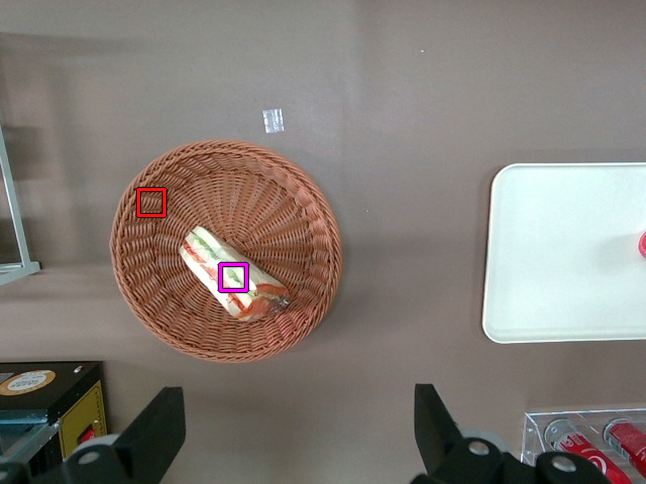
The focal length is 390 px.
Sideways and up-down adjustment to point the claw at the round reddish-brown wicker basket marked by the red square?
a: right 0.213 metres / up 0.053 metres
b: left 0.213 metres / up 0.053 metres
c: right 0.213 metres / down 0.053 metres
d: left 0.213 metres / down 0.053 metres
b
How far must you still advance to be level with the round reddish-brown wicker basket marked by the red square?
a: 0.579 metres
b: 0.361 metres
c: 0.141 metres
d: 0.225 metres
b
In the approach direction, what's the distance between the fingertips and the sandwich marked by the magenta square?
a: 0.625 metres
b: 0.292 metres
b
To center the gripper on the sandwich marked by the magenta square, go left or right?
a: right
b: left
b
